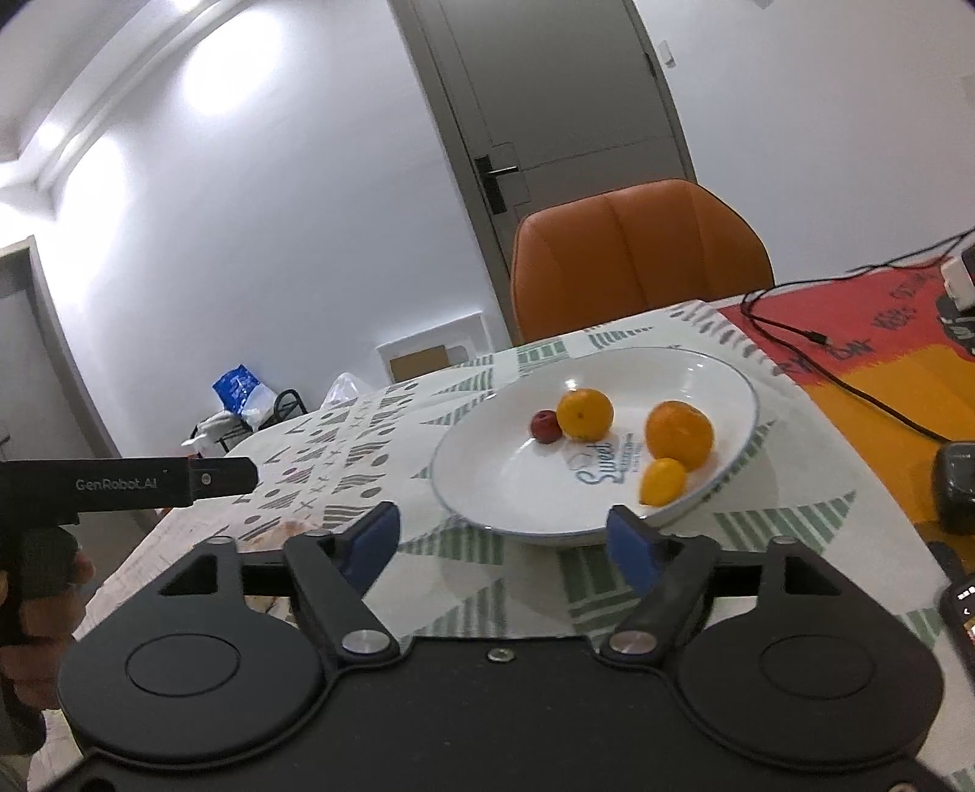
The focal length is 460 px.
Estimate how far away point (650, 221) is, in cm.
75.6
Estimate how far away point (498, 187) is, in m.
1.575
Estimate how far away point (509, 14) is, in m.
1.268
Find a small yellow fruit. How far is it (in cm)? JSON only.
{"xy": [665, 479], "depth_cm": 22.5}
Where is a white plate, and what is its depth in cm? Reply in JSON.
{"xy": [506, 482], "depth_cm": 30.2}
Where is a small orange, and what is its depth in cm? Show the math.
Position in the image: (584, 413)
Edge pixels: (556, 415), (613, 415)
Apparent span = 613 − 556 = 57 px
True span ≈ 3.9 cm
Distance = focal length × true span ÷ apparent span = 460 × 3.9 ÷ 57 = 31.5 cm
